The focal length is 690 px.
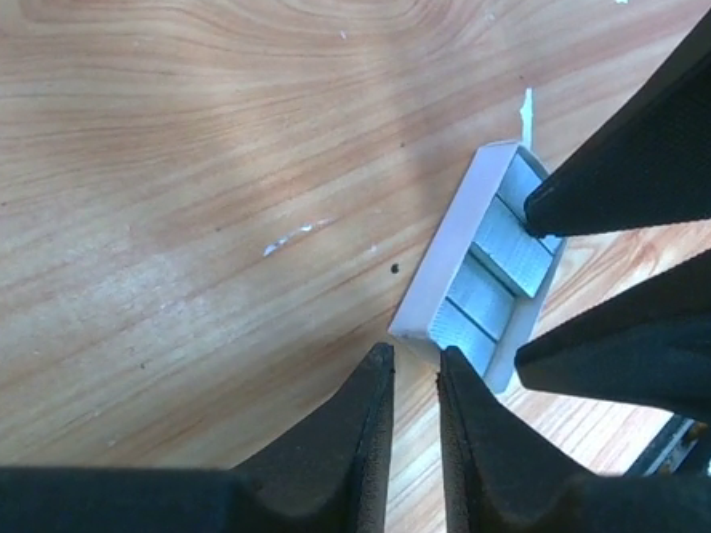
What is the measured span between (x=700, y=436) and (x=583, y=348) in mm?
155

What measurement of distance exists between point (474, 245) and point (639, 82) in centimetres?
10.6

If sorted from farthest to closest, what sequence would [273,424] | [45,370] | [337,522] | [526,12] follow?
[526,12] > [273,424] > [45,370] > [337,522]

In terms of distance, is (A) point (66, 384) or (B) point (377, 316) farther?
(B) point (377, 316)

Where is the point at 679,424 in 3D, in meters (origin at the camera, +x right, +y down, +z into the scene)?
(0.115, 0.056, 0.235)

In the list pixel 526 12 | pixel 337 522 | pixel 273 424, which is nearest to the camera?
pixel 337 522

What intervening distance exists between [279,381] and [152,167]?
48mm

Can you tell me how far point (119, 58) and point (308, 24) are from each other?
4.1 centimetres

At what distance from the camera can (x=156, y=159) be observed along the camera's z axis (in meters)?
0.127

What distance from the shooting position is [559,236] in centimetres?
16.4

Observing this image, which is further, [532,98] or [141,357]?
[532,98]

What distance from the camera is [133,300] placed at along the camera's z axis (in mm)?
124

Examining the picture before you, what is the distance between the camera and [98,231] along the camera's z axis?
121 millimetres

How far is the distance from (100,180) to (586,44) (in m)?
0.149

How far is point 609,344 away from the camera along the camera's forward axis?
11.8 centimetres

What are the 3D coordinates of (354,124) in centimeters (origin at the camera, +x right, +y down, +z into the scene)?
(0.0, -3.1, 15.2)

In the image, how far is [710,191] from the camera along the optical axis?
141 mm

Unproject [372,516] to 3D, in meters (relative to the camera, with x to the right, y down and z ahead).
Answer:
(0.002, 0.033, 0.091)

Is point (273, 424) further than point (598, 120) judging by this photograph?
No

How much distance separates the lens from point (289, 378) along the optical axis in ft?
0.466

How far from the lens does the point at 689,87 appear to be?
0.122 meters

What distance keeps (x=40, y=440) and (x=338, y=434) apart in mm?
53

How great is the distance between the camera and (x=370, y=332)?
154mm
